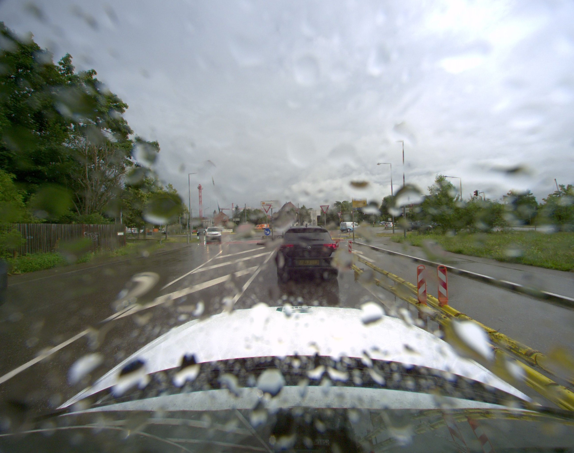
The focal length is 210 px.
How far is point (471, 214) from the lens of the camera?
19210mm

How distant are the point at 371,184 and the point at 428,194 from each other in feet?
20.9

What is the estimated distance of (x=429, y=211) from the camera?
2106 cm

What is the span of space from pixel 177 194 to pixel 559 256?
3868 cm

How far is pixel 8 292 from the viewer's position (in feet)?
13.0

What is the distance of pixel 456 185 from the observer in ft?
69.1

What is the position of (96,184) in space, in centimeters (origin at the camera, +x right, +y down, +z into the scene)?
(-1323, -276, 1461)

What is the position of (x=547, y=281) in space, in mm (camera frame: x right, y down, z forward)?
(5847, 1271, 4906)

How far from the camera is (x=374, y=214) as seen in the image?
22.0m

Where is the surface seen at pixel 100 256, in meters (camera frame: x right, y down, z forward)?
(-11.21, 1.79, 12.62)

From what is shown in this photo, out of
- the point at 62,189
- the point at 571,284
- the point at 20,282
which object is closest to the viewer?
the point at 20,282

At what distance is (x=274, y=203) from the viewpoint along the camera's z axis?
885 inches

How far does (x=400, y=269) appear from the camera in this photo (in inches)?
162

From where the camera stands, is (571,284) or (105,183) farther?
(105,183)

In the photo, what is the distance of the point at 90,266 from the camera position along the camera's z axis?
9.88m

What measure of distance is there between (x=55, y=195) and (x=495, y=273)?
70.9ft

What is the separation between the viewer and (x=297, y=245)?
5.74m

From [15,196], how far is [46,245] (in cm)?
268

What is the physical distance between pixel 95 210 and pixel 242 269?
42.7ft

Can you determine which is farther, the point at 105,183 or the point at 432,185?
the point at 432,185

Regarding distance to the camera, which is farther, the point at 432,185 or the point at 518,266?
the point at 432,185

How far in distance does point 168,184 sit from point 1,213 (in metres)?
26.2

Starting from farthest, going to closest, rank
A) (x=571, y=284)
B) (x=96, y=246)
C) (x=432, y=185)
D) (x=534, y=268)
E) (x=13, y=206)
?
(x=432, y=185) > (x=96, y=246) > (x=13, y=206) > (x=534, y=268) > (x=571, y=284)
